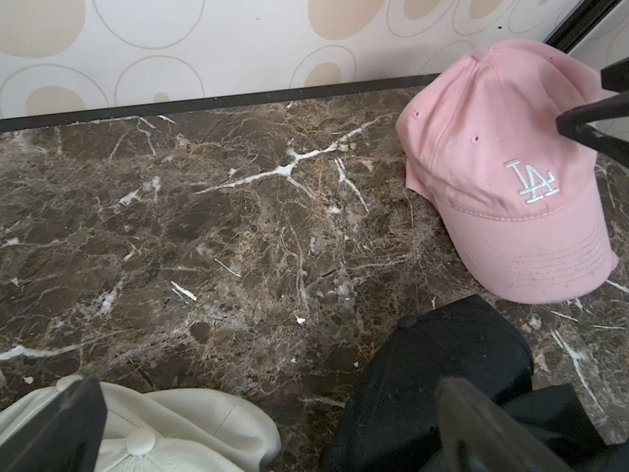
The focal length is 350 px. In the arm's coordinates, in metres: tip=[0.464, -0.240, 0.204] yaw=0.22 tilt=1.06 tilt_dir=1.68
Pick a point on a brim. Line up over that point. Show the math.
Brim: pixel (544, 259)
Going straight down, the gripper lands at: (221, 421)
Gap right in the image ≈ 0.281 m
Gap up in the image ≈ 0.116 m
Image right, in the arm's axes = (cos(yaw), sin(yaw)) = (cos(0.22), sin(0.22)) = (0.976, 0.218)
Image up, in the arm's axes = (-sin(yaw), cos(yaw)) = (-0.218, 0.976)
Move = gap right × image right + gap up × image up = 0.281 × (0.976, 0.218) + 0.116 × (-0.218, 0.976) = (0.249, 0.174) m
New position = tip + move = (0.464, -0.240) + (0.249, 0.174) = (0.713, -0.066) m
Distance to move = √(0.249² + 0.174²) = 0.304 m
Lined up before the move (within 0.02 m)? 0.304 ≥ 0.02, so no
